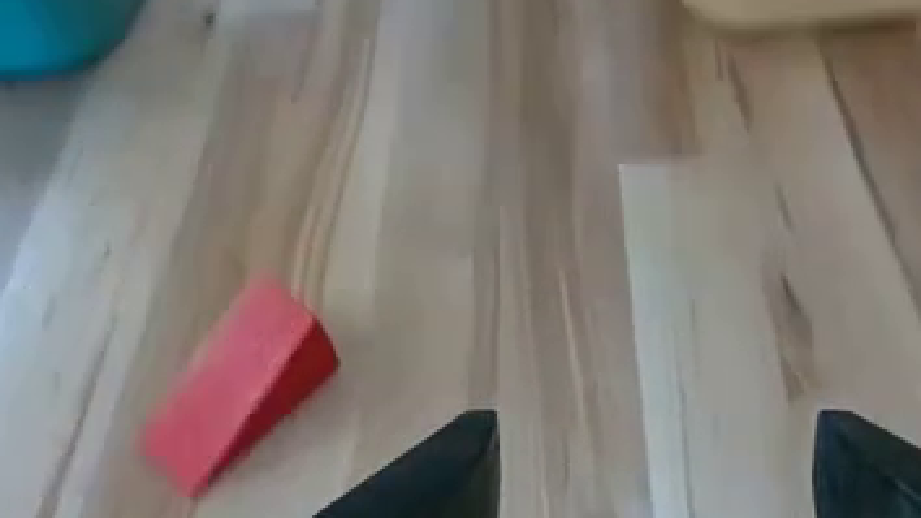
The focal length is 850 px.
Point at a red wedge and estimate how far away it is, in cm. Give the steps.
Pixel: (240, 383)
Endpoints: (155, 464), (308, 311)
Size in the image = sqrt((308 - 155)**2 + (464 - 311)**2) = 216 px
Physical size ~ 6.5 cm
Depth = focal length * physical size / size in the image = 850 * 6.5 / 216 = 25.6 cm
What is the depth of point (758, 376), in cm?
26.2
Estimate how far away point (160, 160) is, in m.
0.334
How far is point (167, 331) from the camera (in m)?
0.285
